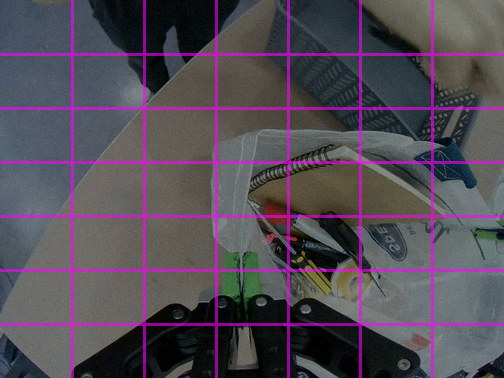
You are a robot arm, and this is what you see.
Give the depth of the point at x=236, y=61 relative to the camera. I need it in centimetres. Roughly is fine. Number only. 38
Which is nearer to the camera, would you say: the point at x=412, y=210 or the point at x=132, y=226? point at x=412, y=210
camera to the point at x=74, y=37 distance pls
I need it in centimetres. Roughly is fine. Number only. 115
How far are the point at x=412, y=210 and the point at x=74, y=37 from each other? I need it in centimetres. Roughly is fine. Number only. 165
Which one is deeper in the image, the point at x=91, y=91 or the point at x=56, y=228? point at x=91, y=91
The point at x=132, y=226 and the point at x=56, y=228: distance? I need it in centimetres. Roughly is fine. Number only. 12
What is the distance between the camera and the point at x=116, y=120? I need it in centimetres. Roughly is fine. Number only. 120
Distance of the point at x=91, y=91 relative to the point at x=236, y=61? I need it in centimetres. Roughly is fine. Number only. 114
